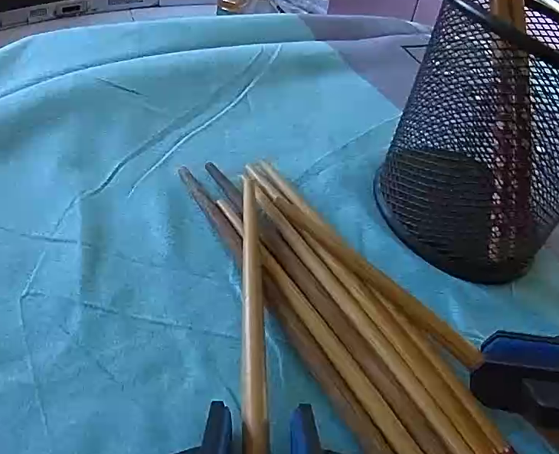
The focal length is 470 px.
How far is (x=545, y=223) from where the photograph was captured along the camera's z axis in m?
0.16

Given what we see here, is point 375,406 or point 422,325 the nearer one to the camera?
point 375,406

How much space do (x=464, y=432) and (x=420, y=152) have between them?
9.9cm

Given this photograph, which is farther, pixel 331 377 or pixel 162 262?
pixel 162 262

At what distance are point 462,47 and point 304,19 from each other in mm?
195

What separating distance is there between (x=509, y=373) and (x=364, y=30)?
0.27 metres

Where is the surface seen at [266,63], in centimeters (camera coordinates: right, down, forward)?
(-0.6, -9.4, 26.0)

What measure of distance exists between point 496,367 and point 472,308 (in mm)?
43

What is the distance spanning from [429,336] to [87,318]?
0.11 meters

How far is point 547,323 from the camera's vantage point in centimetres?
16.7

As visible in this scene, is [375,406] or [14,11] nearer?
[375,406]

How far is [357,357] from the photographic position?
137 millimetres

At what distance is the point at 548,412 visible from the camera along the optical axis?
0.11 meters

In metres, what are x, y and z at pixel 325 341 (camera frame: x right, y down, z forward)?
(0.014, 0.034, 0.139)

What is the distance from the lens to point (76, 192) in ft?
0.56

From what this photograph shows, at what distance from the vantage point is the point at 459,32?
0.14 metres

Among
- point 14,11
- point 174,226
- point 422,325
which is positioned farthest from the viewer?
point 14,11

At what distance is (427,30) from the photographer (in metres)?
0.35

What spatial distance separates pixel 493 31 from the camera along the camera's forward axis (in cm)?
11.8

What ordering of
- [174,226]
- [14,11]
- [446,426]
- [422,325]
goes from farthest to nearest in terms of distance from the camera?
[14,11] > [174,226] > [422,325] > [446,426]

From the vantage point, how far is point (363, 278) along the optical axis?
15.7 centimetres

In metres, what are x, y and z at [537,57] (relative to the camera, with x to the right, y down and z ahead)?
(0.072, -0.050, 0.112)

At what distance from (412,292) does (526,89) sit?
82mm
